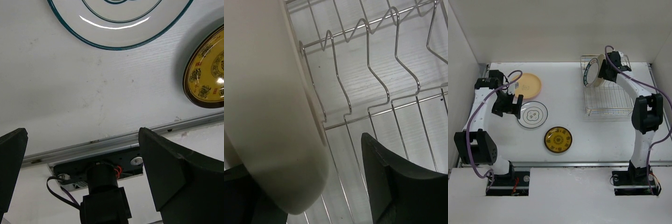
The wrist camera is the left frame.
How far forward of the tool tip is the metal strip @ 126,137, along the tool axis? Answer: Around 0.117 m
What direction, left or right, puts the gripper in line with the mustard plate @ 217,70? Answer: Right
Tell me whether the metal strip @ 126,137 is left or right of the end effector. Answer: Right
